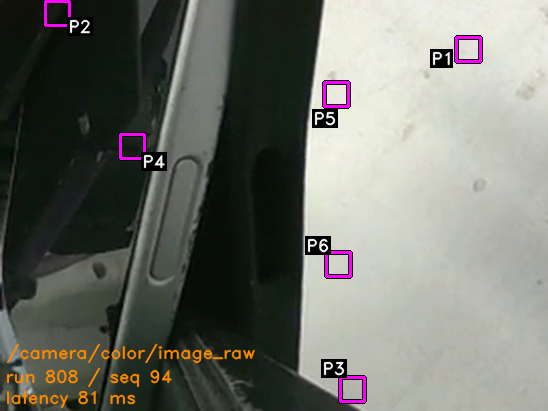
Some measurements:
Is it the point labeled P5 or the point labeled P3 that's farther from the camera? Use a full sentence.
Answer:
In terms of distance to the camera, between the point labeled P5 and the point labeled P3 the larger belongs to the point labeled P5.
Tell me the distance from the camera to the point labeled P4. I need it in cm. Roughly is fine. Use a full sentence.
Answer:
The estimated depth of the point labeled P4 from the camera is 12 cm.
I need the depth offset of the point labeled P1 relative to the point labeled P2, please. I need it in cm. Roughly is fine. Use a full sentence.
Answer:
Measured from the camera, the point labeled P1 sits behind the point labeled P2 by 32 cm.
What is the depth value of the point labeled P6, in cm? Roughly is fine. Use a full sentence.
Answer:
The camera is separated from the point labeled P6 by 48 cm.
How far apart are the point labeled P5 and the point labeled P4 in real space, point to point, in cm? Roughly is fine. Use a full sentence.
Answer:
The actual distance between the point labeled P5 and the point labeled P4 is close to 42 cm.
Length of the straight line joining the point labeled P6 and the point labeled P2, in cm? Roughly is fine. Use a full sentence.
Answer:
The vector from the point labeled P6 to the point labeled P2 has a length of 35 cm.
